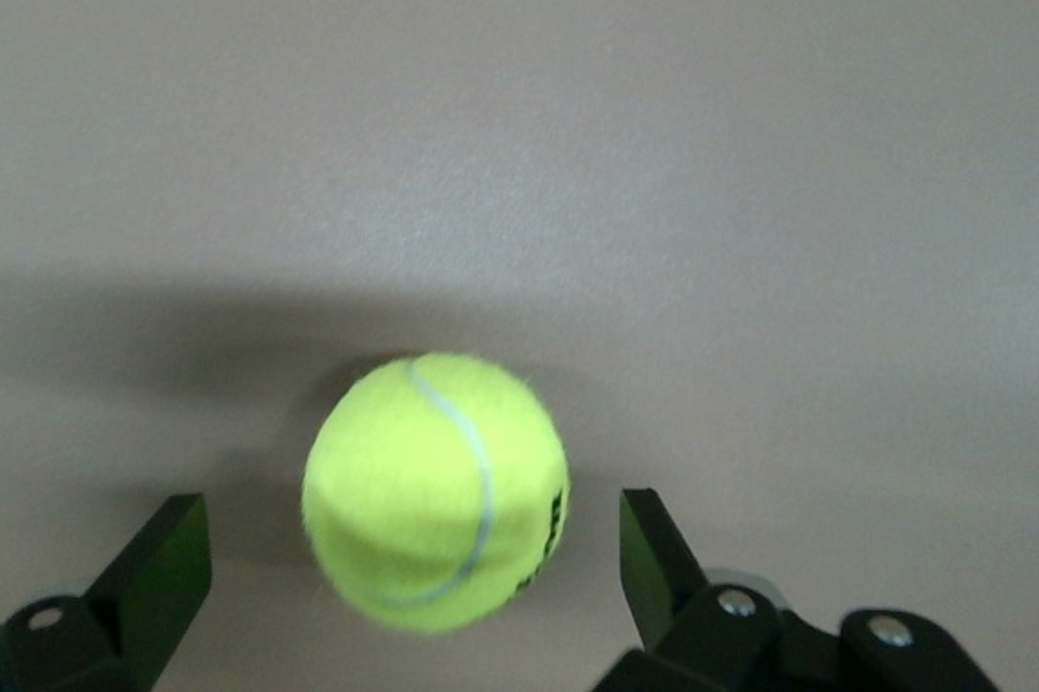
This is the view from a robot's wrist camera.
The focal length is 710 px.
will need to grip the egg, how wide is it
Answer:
I can't tell, because I don't see any egg.
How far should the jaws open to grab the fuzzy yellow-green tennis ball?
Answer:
6.2cm
